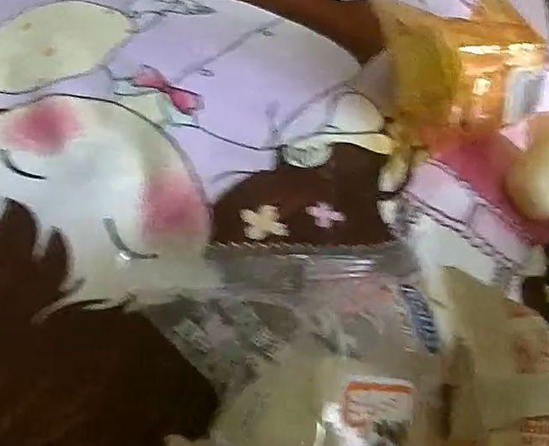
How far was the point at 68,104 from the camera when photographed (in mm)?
171

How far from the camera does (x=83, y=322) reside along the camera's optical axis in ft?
0.440

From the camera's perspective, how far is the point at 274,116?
0.191 m

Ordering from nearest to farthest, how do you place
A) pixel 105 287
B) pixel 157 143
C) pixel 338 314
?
1. pixel 338 314
2. pixel 105 287
3. pixel 157 143

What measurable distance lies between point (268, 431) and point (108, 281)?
0.231 ft

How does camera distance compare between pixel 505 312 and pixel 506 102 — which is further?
pixel 506 102

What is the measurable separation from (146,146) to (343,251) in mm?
73

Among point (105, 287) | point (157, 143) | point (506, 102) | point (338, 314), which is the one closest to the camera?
point (338, 314)

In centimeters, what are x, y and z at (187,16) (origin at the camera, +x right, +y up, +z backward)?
(-3.5, 9.2, -21.4)

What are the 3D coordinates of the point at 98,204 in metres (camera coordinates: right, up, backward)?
(-0.054, 0.007, -0.156)

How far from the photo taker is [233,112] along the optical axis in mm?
186

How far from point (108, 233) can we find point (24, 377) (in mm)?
50

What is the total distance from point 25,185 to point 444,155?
6.33 inches

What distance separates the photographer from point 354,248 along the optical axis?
171mm

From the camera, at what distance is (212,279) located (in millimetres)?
153

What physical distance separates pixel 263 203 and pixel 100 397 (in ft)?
0.263

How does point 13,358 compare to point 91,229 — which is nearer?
point 13,358

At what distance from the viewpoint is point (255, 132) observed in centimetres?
18.5

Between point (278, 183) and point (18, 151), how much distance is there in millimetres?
87

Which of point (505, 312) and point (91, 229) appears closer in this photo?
point (505, 312)

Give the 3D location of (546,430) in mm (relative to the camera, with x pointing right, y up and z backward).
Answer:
(65, -44, -103)

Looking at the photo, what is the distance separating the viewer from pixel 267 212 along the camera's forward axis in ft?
0.556

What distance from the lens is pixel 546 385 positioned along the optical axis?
0.111 m
